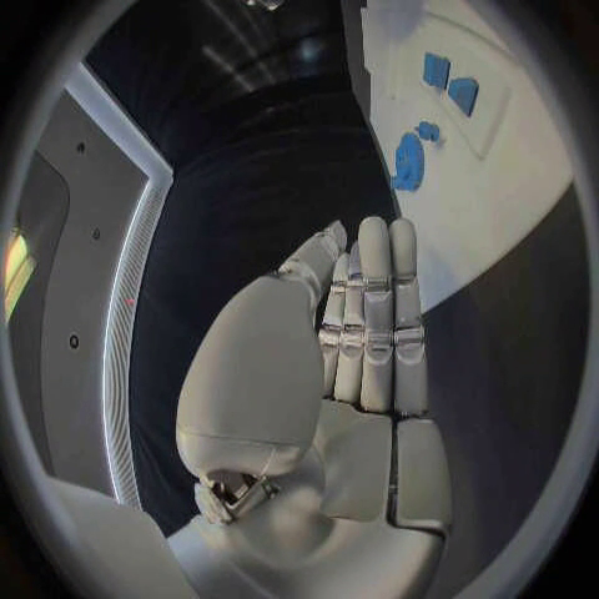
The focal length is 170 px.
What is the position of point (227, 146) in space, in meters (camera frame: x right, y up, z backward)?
(-0.592, 0.983, -1.072)

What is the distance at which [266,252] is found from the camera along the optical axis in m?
0.719

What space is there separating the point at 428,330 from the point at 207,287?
88.1 centimetres

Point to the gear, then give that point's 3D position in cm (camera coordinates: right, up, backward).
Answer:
[408, 161], at (13.4, 13.5, -15.5)

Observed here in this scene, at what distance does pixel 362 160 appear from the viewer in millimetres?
711

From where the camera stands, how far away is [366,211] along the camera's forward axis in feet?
2.104

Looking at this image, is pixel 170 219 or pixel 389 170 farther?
pixel 170 219

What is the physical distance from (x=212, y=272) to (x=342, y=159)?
82.4 centimetres

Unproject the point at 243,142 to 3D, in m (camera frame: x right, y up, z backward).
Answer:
(-0.427, 0.935, -1.013)

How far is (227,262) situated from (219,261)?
65 mm

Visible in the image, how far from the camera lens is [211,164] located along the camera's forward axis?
3.540 feet

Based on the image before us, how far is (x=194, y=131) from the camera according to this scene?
0.962 meters

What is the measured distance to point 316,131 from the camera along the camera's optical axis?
0.842 m

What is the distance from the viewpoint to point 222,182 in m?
0.955

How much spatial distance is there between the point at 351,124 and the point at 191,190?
1242 mm

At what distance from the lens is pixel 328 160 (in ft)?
2.496

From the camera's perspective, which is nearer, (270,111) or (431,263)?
(431,263)

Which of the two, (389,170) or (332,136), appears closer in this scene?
(389,170)
